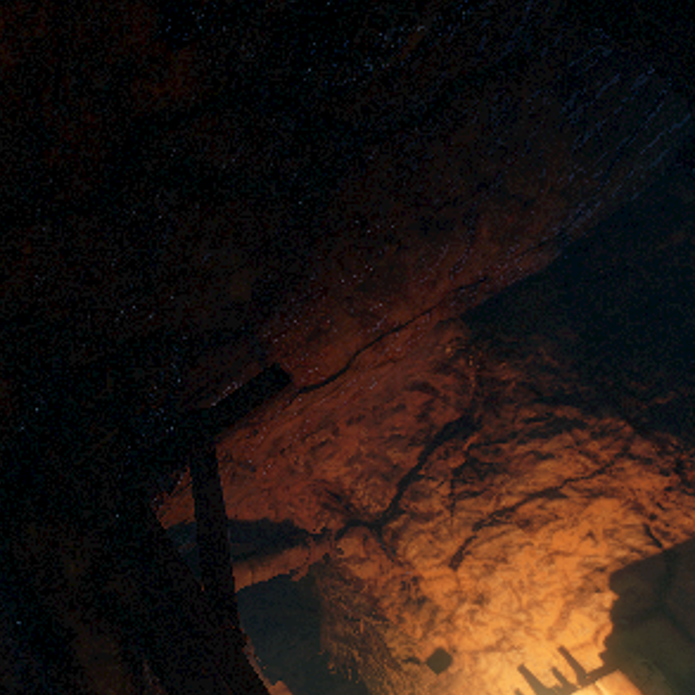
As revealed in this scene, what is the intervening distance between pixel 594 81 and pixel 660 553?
450cm

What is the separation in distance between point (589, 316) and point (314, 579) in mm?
4101

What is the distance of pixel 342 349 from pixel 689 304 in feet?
12.1

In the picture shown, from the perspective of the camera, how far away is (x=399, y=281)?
6.06 m

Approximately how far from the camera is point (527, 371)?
823 cm

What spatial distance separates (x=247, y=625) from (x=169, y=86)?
27.3 feet

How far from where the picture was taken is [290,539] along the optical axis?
8509 mm

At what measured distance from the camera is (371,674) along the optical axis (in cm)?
858

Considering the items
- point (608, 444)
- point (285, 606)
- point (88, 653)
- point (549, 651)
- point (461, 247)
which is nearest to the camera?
point (88, 653)

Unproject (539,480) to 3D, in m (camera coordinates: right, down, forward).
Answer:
(1.94, 1.44, 8.33)

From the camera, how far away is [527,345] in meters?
8.15

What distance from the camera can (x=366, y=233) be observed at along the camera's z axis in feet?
16.8

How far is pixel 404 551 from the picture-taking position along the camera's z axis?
8692 mm

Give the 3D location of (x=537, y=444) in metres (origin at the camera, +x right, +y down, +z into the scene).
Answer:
(1.88, 1.06, 8.25)

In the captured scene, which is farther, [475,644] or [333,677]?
[333,677]

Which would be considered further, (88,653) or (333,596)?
(333,596)

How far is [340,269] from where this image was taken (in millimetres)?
5208

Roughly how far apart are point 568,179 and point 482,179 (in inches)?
51.7

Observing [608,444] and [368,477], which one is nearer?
[608,444]

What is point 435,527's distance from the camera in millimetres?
8795

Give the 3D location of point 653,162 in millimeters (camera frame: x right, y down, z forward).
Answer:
(2649, -1573, 7873)

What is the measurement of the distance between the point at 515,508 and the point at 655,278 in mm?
2612

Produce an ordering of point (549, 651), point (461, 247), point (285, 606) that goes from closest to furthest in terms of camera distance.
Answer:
point (461, 247) < point (549, 651) < point (285, 606)
